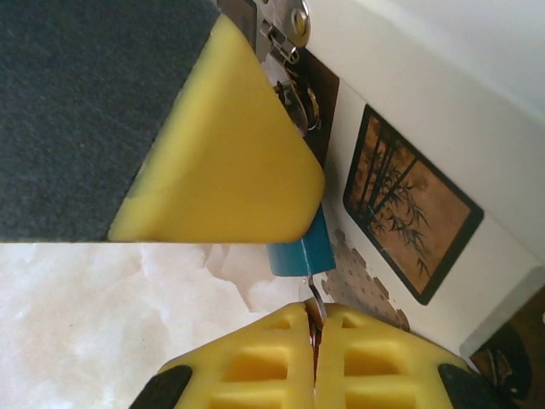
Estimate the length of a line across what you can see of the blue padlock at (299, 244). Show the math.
Physical size: about 1.5 cm
Edge pixels: (267, 252), (328, 238)
Apparent size = sqrt((328 - 267)^2 + (252 - 238)^2) = 63 px
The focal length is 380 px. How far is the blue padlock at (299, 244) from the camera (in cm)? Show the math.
Depth = focal length * physical size / apparent size = 380 * 1.5 / 63 = 9.0 cm
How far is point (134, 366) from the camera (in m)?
0.161
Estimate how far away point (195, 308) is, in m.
0.171
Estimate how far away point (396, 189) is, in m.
0.064
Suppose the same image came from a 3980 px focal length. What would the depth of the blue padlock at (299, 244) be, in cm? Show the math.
Depth = focal length * physical size / apparent size = 3980 * 1.5 / 63 = 94.8 cm
